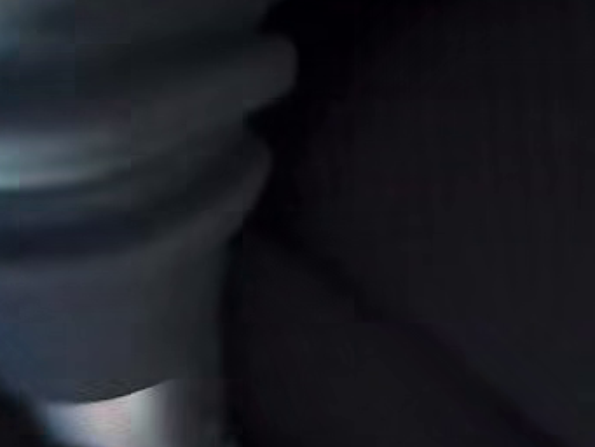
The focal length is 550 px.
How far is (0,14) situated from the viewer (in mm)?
75

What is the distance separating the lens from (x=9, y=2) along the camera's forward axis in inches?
2.93

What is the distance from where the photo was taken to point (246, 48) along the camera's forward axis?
8.2 cm

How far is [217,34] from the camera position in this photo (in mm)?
77

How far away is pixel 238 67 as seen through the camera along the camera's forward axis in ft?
0.26

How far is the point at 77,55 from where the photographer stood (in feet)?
0.26

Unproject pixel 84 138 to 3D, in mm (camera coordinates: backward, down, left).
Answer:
(-81, -11, 29)

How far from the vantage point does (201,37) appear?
0.07 metres

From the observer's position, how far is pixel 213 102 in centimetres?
7.8

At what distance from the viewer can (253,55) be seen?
0.08 m
